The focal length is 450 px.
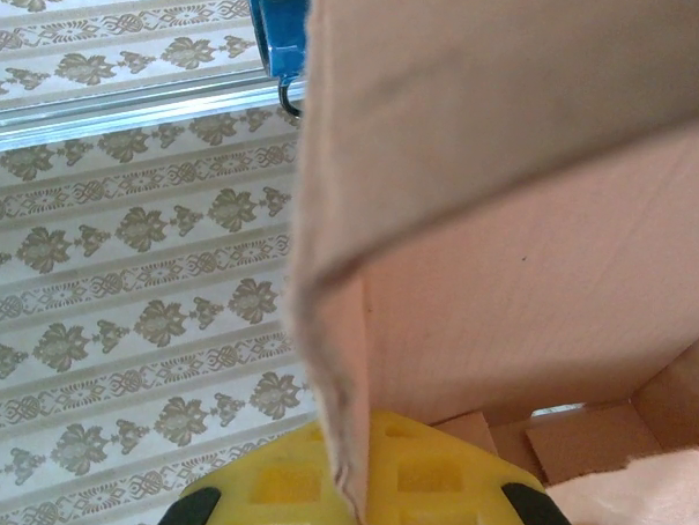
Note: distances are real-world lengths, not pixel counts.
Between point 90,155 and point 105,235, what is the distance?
12.4cm

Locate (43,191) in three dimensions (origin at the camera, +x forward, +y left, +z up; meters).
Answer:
(0.655, 0.445, 0.103)

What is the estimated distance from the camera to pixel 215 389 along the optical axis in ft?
2.111

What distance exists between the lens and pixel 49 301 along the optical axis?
0.634 m

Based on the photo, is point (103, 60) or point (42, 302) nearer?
point (103, 60)

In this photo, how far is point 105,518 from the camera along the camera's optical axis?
600 millimetres

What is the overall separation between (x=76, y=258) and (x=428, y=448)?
2.307ft

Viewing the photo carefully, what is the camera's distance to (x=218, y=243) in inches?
26.62

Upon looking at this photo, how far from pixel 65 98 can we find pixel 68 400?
423mm

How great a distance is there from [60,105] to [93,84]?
0.062 meters

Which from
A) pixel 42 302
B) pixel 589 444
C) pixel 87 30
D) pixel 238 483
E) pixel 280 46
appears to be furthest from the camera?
pixel 42 302

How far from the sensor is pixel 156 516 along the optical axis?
0.608m

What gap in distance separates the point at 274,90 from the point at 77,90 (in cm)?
27.5

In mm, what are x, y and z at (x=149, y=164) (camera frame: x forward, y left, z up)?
(680, 301, 147)

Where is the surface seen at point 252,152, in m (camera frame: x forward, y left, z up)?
(0.703, 0.151, 0.172)

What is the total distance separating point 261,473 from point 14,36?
0.649 metres

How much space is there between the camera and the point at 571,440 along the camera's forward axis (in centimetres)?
15.7

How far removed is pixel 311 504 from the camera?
61 mm

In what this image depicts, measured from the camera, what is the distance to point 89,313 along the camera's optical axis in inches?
25.13

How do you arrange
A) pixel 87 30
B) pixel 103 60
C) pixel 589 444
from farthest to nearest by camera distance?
pixel 103 60 > pixel 87 30 > pixel 589 444

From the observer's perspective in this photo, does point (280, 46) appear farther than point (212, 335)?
No

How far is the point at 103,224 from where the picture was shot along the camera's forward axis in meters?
0.659

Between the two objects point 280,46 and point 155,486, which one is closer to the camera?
point 280,46
